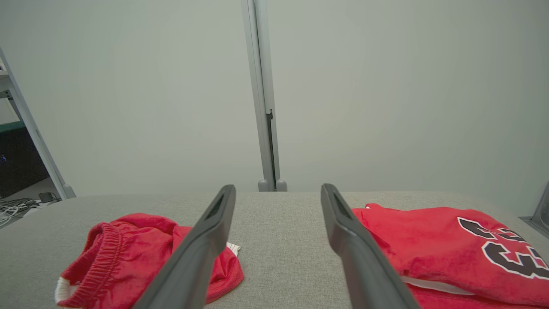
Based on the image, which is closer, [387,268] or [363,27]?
[387,268]

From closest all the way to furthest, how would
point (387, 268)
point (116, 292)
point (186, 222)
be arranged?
point (387, 268) → point (116, 292) → point (186, 222)

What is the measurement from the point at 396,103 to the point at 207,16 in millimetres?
641

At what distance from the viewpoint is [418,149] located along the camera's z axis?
701 mm

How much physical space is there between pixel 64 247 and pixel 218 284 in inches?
12.04

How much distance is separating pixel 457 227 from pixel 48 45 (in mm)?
1291

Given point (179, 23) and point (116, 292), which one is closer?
point (116, 292)

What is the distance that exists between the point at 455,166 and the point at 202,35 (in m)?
0.943

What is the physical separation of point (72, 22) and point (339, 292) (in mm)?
1113

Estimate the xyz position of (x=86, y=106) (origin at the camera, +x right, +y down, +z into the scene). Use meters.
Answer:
(-0.741, -0.259, 0.818)

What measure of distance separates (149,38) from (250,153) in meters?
0.506

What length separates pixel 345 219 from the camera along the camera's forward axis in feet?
0.271

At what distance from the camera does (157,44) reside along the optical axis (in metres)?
0.689

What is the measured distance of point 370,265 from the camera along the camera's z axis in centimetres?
6.5

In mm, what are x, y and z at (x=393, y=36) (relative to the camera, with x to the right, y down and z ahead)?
(341, -385, 585)

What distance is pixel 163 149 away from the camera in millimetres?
848

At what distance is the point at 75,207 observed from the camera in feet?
1.640

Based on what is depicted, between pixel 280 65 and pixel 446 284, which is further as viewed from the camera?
pixel 280 65

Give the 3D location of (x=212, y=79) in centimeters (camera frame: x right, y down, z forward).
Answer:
(-20.6, -31.2, 70.9)

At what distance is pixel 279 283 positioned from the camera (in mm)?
247

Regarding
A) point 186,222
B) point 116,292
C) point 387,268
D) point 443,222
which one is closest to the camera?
point 387,268

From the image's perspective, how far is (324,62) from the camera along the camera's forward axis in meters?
0.640

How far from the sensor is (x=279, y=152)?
2.564ft
